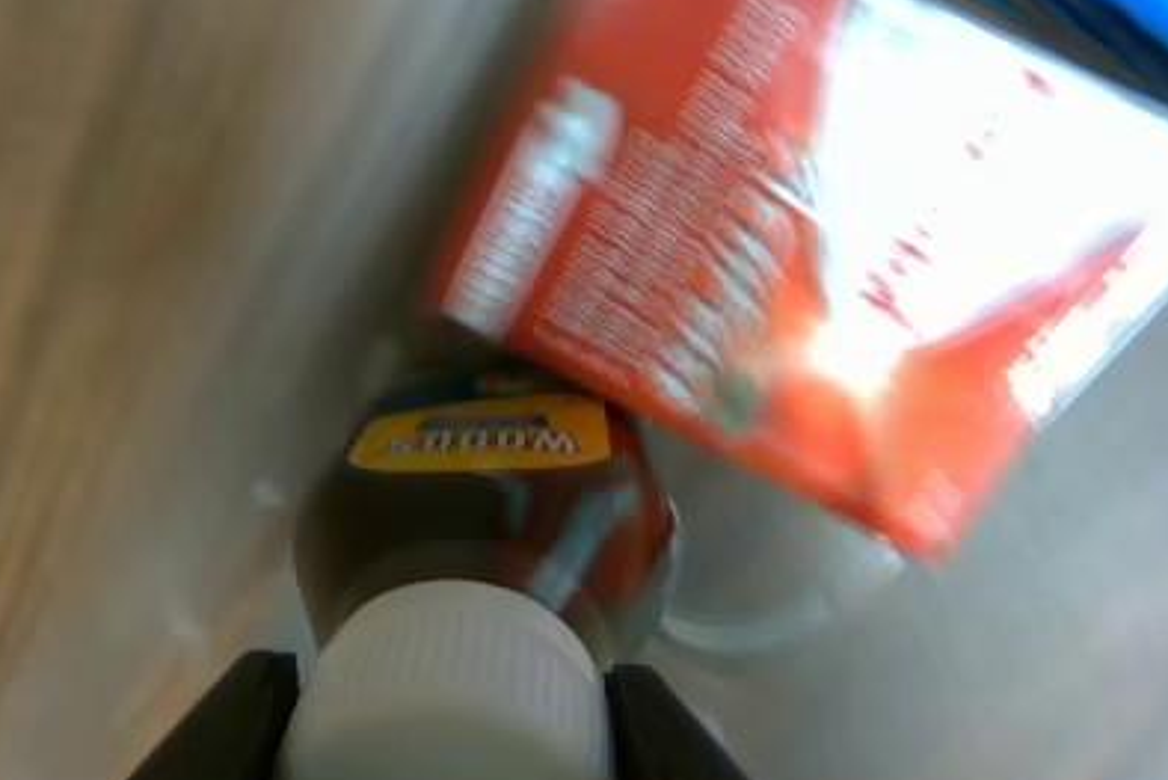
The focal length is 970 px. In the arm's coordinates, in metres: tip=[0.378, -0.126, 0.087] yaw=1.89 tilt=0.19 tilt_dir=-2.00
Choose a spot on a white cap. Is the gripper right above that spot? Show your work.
White cap: at (446, 716)
Going straight down, the gripper lands at: (434, 705)
Gap right in the image ≈ 0.004 m
Gap up in the image ≈ 0.013 m
Image right, in the arm's axes = (cos(yaw), sin(yaw)) = (cos(1.89), sin(1.89)) = (-0.314, 0.949)
Image up, in the arm's axes = (-sin(yaw), cos(yaw)) = (-0.949, -0.314)
Move = gap right × image right + gap up × image up = 0.004 × (-0.314, 0.949) + 0.013 × (-0.949, -0.314) = (-0.014, 0.000) m
New position = tip + move = (0.378, -0.126) + (-0.014, 0.000) = (0.364, -0.126) m
Length of the move = √((-0.014)² + 0.000²) = 0.014 m
Lined up (within 0.02 m)? 0.014 < 0.02, so yes
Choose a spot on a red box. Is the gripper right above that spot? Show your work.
Red box: at (828, 244)
Going straight down, the gripper lands at: (434, 705)
Gap right in the image ≈ 0.047 m
Gap up in the image ≈ 0.036 m
Image right, in the arm's axes = (cos(yaw), sin(yaw)) = (cos(1.89), sin(1.89)) = (-0.314, 0.949)
Image up, in the arm's axes = (-sin(yaw), cos(yaw)) = (-0.949, -0.314)
Move = gap right × image right + gap up × image up = 0.047 × (-0.314, 0.949) + 0.036 × (-0.949, -0.314) = (-0.049, 0.033) m
New position = tip + move = (0.378, -0.126) + (-0.049, 0.033) = (0.329, -0.093) m
Length of the move = √((-0.049)² + 0.033²) = 0.059 m
Lined up (within 0.02 m)? 0.059 ≥ 0.02, so no
